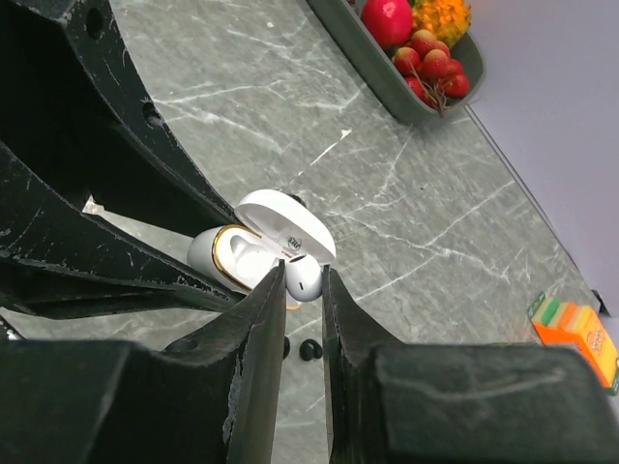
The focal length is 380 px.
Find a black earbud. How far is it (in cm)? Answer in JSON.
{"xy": [310, 350], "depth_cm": 40.4}
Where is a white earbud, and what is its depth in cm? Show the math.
Position in the image: (304, 271)
Edge pixels: (303, 255), (303, 302)
Size in the image = 302 − 255 = 47 px
Real size ≈ 1.8 cm
Depth = focal length × real size / size in the image = 380 × 1.8 / 47 = 14.6 cm
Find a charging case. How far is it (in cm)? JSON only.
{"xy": [235, 253], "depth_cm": 15.0}
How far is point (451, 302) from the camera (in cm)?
54.7
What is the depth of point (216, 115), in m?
0.432
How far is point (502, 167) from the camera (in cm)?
72.2
